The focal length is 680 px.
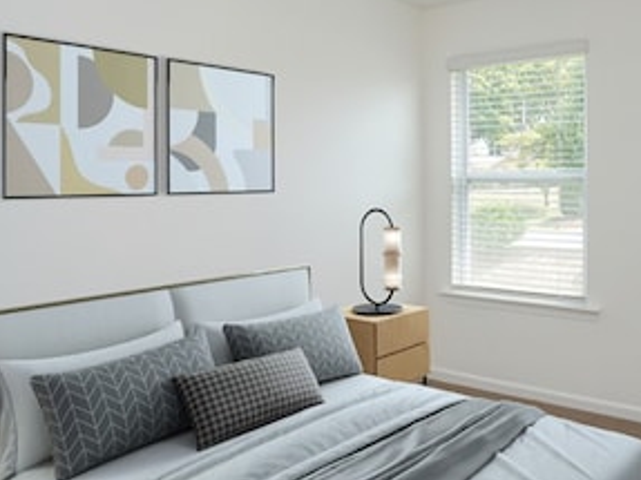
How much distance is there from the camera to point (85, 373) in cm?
251

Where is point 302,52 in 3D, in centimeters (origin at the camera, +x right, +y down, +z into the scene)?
(-9, -111, 392)

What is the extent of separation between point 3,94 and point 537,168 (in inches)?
122

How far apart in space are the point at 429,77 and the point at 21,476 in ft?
11.5

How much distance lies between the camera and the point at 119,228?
3183 mm

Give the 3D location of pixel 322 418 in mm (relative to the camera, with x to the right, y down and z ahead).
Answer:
(24, 673, 2694)

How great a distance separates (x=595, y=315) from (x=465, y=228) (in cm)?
110

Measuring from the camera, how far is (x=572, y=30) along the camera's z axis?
4016 millimetres

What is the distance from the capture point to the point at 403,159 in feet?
15.4

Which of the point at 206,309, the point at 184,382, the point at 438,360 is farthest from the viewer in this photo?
the point at 438,360

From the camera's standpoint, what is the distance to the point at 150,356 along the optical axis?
2.70 metres

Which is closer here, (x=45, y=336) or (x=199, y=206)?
(x=45, y=336)

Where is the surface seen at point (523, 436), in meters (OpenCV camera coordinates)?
(0.75, 0.71, 2.47)

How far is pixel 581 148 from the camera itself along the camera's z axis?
162 inches

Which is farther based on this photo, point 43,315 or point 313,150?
point 313,150

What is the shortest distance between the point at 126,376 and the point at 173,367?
0.19 metres

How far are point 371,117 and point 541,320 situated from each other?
5.71 ft

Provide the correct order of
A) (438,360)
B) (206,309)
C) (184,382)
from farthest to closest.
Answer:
(438,360)
(206,309)
(184,382)

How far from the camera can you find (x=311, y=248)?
4.09 meters

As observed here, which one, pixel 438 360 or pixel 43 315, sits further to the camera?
pixel 438 360

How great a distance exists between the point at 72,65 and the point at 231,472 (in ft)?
5.84

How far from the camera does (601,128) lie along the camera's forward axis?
3956 millimetres

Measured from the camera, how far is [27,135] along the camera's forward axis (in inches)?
112
